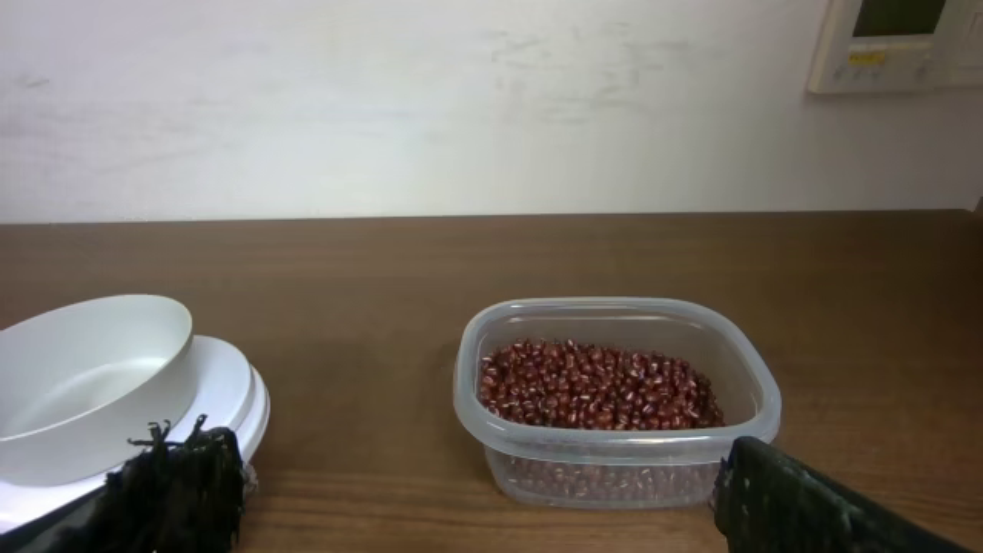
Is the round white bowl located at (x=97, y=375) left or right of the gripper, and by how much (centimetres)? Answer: 25 cm to the left
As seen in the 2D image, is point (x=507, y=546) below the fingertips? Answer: yes
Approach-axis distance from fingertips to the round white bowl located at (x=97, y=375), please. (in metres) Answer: 0.18 m
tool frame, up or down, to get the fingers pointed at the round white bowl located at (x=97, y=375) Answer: down
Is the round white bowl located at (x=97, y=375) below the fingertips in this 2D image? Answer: no
